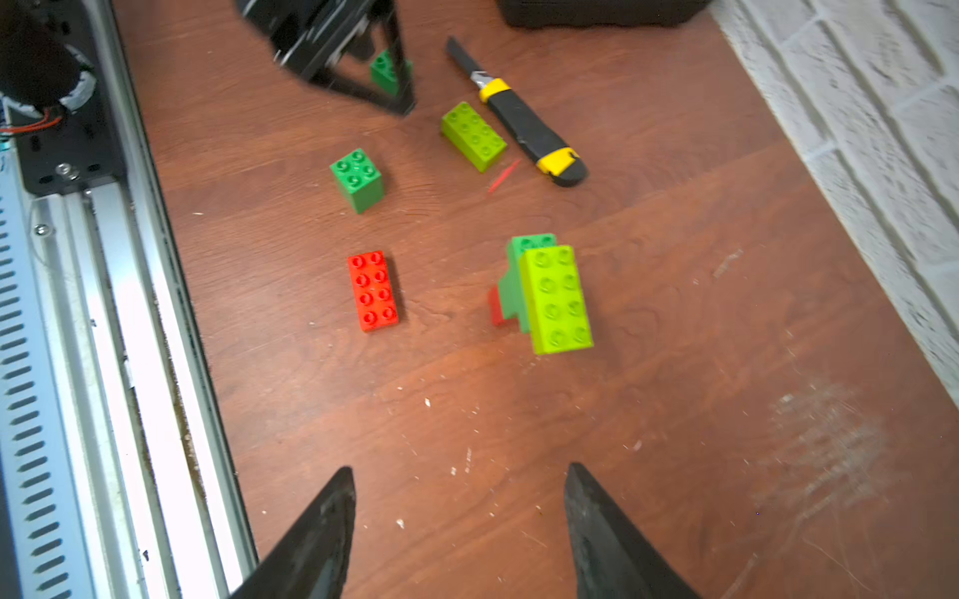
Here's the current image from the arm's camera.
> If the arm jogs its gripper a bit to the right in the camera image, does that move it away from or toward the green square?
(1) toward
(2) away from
(2) away from
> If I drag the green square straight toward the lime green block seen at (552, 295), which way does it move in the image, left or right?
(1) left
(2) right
(2) right
